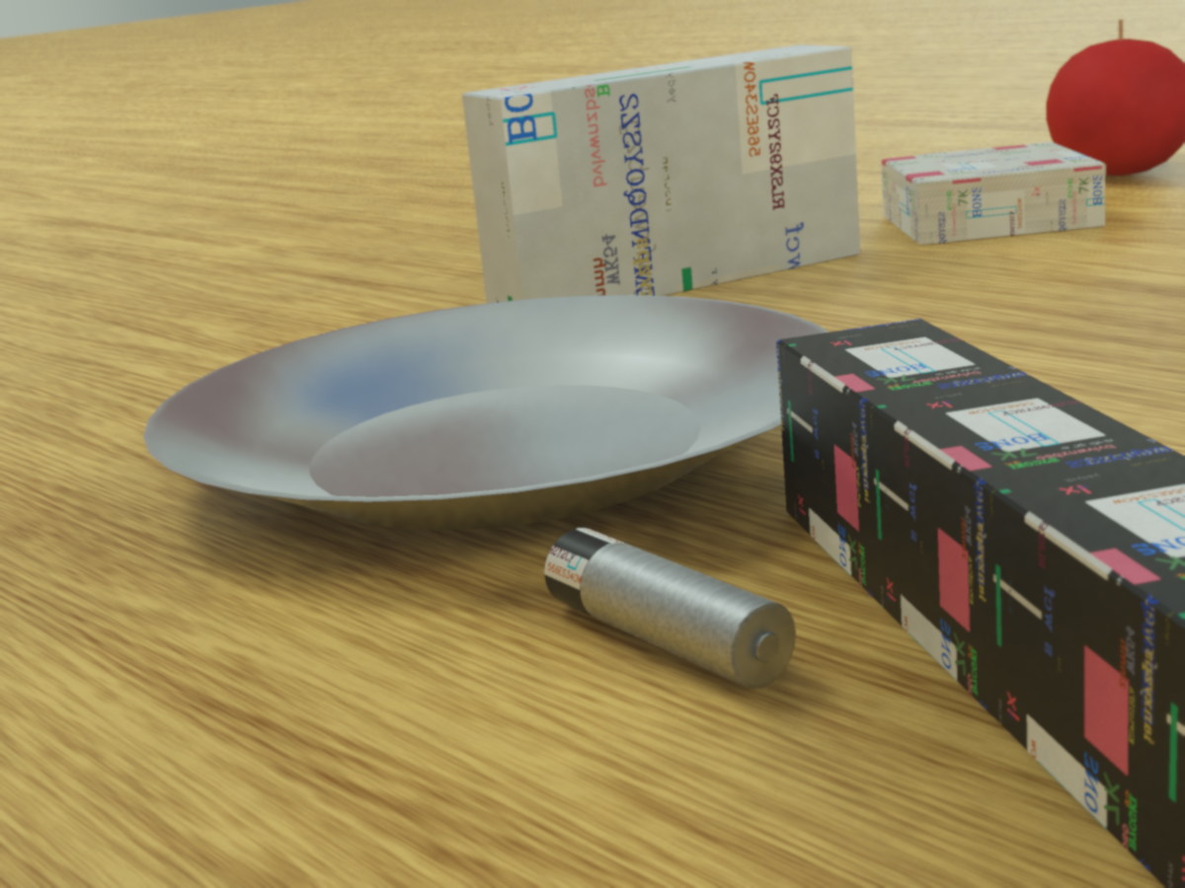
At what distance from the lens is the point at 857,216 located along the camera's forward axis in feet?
2.323

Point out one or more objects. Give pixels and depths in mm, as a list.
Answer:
- battery (672,607): 335 mm

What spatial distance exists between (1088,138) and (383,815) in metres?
0.635

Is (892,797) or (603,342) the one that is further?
(603,342)

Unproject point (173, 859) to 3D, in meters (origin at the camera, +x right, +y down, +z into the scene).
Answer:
(-0.075, 0.075, 0.286)

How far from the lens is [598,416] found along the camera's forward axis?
1.654 ft

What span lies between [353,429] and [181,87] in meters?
1.688

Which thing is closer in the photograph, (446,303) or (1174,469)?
(1174,469)

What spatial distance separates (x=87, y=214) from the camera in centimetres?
106.2

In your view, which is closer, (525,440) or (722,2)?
(525,440)

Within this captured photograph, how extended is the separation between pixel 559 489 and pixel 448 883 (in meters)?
0.137

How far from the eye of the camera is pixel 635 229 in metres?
0.659

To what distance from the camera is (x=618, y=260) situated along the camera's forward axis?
65.9 centimetres

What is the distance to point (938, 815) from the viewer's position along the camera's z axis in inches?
10.88

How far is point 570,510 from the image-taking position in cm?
42.6

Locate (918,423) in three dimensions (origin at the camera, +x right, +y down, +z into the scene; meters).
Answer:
(0.067, -0.004, 0.329)

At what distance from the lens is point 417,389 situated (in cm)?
54.5

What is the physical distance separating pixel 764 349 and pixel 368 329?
0.145 m
